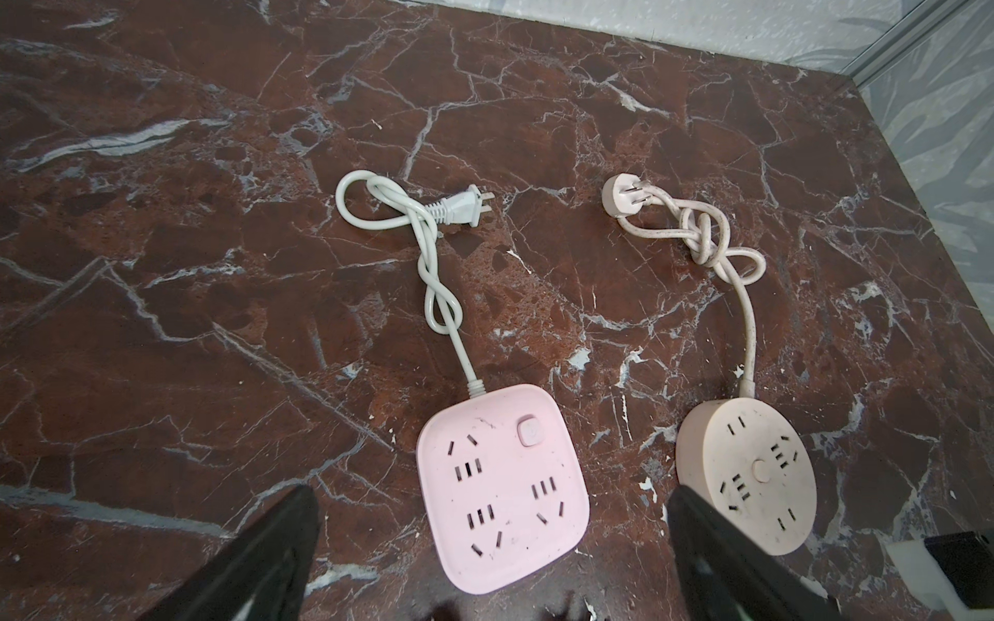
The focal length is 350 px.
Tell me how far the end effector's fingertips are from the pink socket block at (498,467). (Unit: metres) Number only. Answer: 0.13
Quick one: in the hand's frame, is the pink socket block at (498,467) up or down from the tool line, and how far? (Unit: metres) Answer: down 0.09
